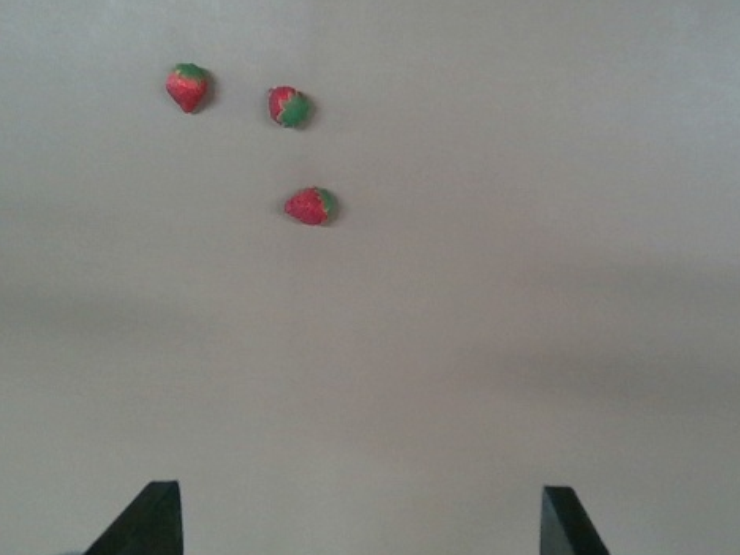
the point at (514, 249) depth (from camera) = 54.0 cm
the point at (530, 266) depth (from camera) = 54.3 cm
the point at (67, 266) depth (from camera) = 57.4 cm
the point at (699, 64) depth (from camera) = 48.6 cm
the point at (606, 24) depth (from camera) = 48.4 cm
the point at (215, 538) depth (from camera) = 64.6 cm
